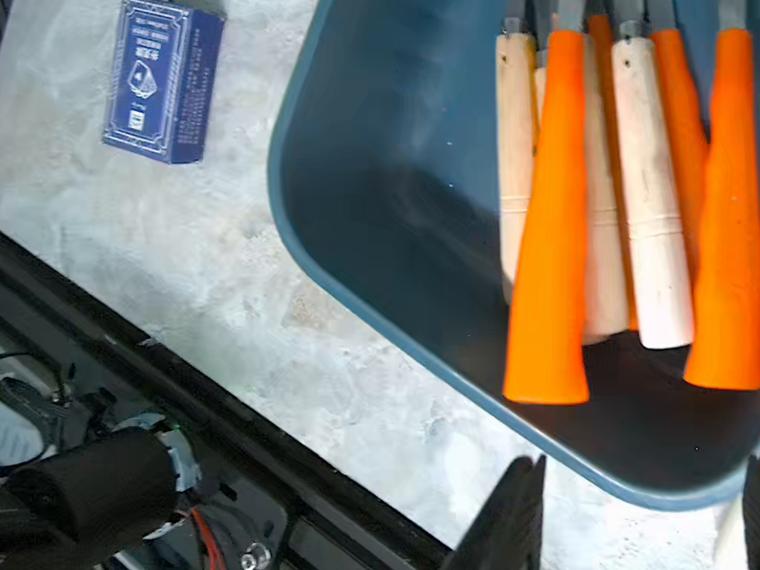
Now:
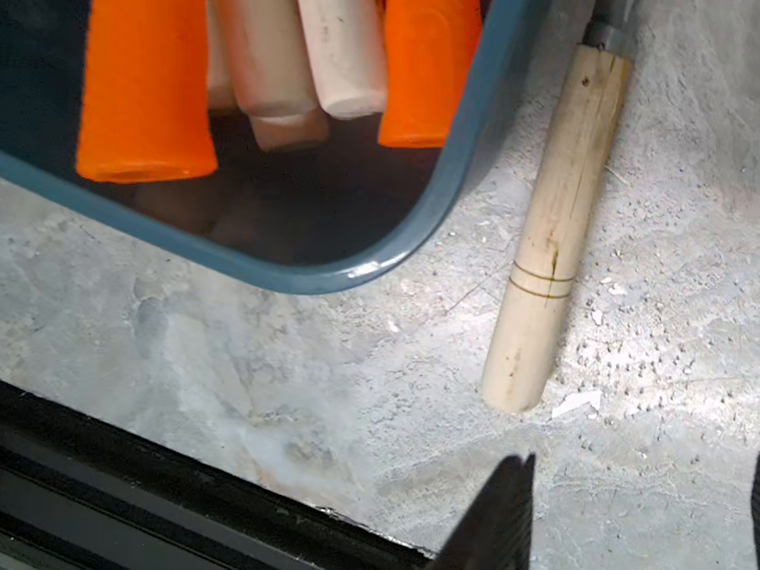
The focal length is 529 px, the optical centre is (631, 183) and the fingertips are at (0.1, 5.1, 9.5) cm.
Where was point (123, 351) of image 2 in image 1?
[414, 454]
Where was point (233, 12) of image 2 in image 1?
[588, 267]
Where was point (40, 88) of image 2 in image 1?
[411, 269]
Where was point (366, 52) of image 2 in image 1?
[683, 311]
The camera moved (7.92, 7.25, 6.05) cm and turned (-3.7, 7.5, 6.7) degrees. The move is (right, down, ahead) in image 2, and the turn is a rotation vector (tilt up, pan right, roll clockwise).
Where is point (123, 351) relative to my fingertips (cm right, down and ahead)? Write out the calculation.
In image 1: (414, 454)
Lens distortion: small
With the camera's turn undone = (414, 454) rotated by (3.7, -7.5, -6.7) degrees = (370, 455)
Disparity in x = 370 − 123 = 247 px
Pixels from centre = 370 − 631 = -261 px
Depth = (focal length × move right − pixels from centre × move ahead) ÷ disparity = (529 × 7.92 − (-261) × 6.05) ÷ 247 = (4189.68 − (-1579.05)) ÷ 247 = 5768.73 ÷ 247 = 23.4 cm
Right of the camera ≈ -22.7 cm
Down from the camera ≈ 7.0 cm
Offset = (right, down, depth) − fingertips = (-22.7, 7.0, 23.4) − (0.1, 5.1, 9.5) = (-22.8, 1.9, 13.9) cm
Would the fingertips close on that exact spot? no
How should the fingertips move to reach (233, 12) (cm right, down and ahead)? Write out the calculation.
In image 1: (588, 267)
Lens distortion: small
With the camera's turn undone = (588, 267) rotated by (3.7, -7.5, -6.7) degrees = (526, 242)
Disparity in x = 526 − 233 = 293 px
Pixels from centre = 526 − 631 = -105 px
Depth = (focal length × move right − pixels from centre × move ahead) ÷ disparity = (529 × 7.92 − (-105) × 6.05) ÷ 293 = (4189.68 − (-635.25)) ÷ 293 = 4824.93 ÷ 293 = 16.5 cm
Right of the camera ≈ -12.5 cm
Down from the camera ≈ -5.0 cm
Offset = (right, down, depth) − fingertips = (-12.5, -5.0, 16.5) − (0.1, 5.1, 9.5) = (-12.6, -10.1, 7.0) cm
Would the fingertips close on that exact spot? no
